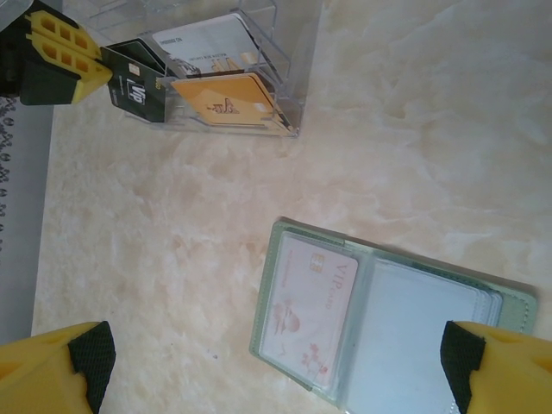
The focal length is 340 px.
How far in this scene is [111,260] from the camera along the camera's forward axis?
0.405 metres

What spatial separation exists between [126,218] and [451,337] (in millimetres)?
371

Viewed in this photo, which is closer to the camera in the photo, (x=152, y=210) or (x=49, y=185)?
(x=152, y=210)

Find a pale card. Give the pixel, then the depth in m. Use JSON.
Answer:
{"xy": [306, 310], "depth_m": 0.226}

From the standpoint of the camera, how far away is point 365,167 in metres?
0.213

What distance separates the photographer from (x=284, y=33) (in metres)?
0.259

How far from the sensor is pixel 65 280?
1.588 ft

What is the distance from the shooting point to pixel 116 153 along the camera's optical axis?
41.0 centimetres

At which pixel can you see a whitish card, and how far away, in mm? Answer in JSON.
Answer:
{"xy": [211, 39], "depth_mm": 212}

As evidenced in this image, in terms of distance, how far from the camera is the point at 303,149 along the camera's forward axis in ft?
0.797

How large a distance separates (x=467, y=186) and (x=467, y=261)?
39 mm

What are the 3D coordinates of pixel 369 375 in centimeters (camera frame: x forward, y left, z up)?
(19.7, -5.5, -9.7)

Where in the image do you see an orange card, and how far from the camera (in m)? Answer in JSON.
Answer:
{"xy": [226, 99], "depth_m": 0.241}

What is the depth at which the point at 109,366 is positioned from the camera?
92mm

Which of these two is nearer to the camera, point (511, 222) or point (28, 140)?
point (511, 222)

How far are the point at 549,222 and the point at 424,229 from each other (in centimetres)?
5.6

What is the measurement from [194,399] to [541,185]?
304mm

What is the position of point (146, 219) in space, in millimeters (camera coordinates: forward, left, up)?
(363, 139, -9)

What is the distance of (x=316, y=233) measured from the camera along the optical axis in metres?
0.231

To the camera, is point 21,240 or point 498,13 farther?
point 21,240
